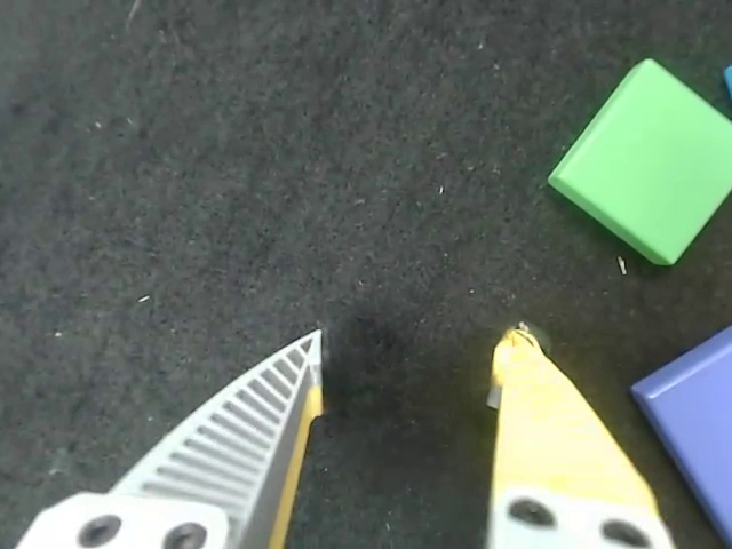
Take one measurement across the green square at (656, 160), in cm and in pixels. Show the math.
True span ~ 3.5 cm
Opposite edges: (606, 227), (703, 100)
Span in pixels = sqrt((703 - 606)**2 + (227 - 100)**2) = 160 px
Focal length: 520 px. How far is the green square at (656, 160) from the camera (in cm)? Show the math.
Depth = focal length * true span / span in pixels = 520 * 3.5 / 160 = 11.4 cm
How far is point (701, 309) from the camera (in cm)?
13.0
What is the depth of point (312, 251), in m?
0.13
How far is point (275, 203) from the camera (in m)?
0.13
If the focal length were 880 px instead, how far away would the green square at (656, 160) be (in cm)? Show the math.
Depth = focal length * true span / span in pixels = 880 * 3.5 / 160 = 19.2 cm
